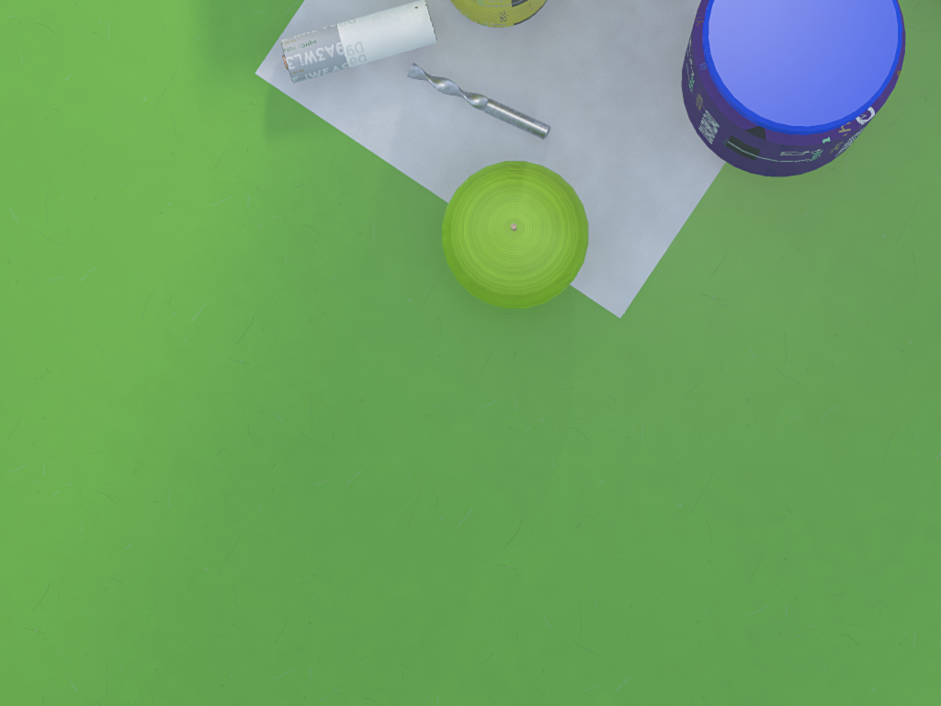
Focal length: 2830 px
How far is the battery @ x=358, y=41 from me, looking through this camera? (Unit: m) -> Approx. 1.31 m
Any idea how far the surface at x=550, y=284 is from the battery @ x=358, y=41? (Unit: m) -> Approx. 0.15 m
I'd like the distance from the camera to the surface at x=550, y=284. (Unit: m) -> Approx. 1.27 m
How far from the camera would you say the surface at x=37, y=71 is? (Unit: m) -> Approx. 1.33 m
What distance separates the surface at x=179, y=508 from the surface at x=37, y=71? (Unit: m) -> Approx. 0.22 m
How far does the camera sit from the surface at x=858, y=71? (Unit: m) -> Approx. 1.17 m
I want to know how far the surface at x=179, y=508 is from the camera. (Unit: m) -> Approx. 1.32 m
